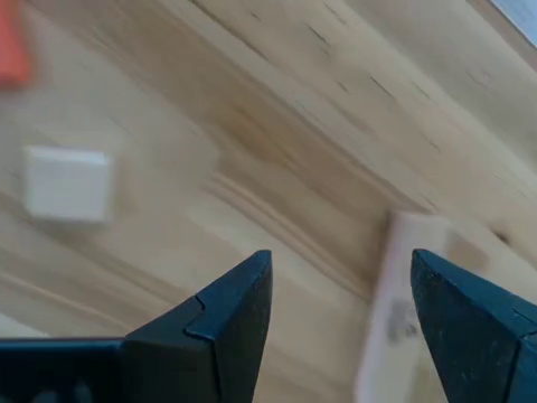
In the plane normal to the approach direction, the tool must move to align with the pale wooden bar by 4.1 centimeters right and 8.1 centimeters down.
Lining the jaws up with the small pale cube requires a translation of 11.8 centimeters left and 0.7 centimeters up.
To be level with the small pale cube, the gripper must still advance 5.6 centimeters.
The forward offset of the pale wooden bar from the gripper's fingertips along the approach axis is 7.6 centimeters.
